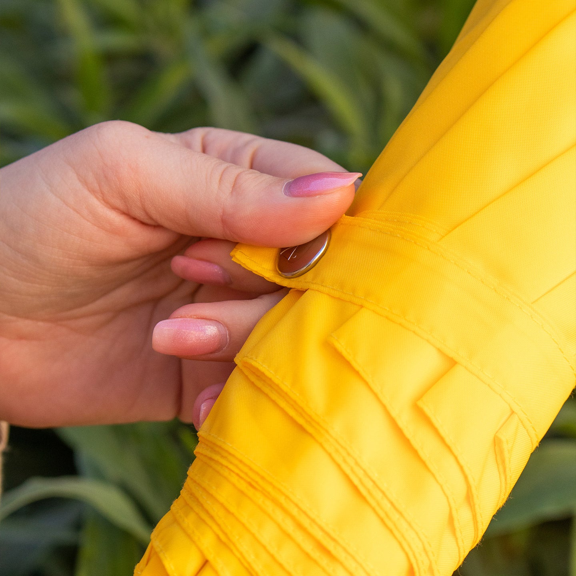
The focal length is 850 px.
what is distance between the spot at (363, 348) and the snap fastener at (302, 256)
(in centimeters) 3.5 cm
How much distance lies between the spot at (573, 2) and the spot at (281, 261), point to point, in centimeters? 9.1 cm
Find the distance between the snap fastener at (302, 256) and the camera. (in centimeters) 20.8 cm
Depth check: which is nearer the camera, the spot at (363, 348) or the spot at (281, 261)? The spot at (363, 348)
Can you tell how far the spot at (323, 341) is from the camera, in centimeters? 18.9 cm
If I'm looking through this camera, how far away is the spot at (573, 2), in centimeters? 19.6 cm
